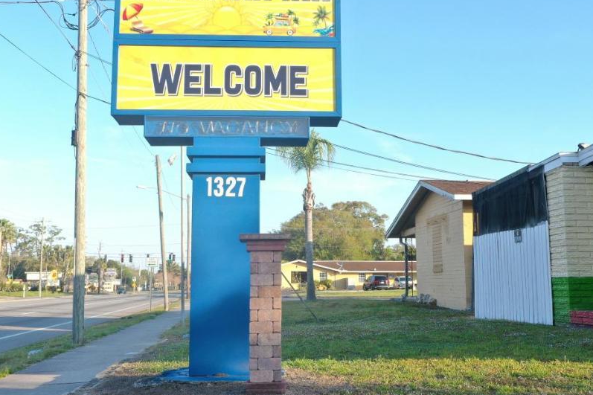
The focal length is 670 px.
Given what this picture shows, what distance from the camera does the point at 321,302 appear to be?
37099 mm

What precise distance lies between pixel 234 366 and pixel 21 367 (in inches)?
207

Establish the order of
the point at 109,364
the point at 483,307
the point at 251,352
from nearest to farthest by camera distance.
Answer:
1. the point at 251,352
2. the point at 109,364
3. the point at 483,307

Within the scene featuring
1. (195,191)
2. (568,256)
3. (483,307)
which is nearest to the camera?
(195,191)

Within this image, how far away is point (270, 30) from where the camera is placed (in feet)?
31.4

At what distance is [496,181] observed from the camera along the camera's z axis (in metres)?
19.7

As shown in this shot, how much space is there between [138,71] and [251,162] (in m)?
2.04

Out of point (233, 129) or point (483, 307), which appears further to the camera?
point (483, 307)

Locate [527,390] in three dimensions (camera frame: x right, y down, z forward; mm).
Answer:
(2524, 2096, 7442)

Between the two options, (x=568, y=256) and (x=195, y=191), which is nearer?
(x=195, y=191)

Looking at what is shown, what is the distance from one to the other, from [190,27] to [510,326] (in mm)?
10490

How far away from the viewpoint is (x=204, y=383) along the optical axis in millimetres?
8842

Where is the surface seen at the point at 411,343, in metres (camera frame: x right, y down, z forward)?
(2.15, 2.71, 12.70)

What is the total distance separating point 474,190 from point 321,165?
1783 centimetres

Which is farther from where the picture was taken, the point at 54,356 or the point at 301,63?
the point at 54,356

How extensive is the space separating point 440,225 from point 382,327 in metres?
9.93

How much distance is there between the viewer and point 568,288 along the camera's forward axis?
14.9 m

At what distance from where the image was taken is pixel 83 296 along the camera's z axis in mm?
16614

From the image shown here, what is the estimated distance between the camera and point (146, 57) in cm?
946

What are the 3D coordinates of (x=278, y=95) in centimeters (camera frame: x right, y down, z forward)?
(-25, -144, 944)

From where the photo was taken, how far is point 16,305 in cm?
4645

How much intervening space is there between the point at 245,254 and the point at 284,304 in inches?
1066

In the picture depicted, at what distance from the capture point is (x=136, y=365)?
11304mm
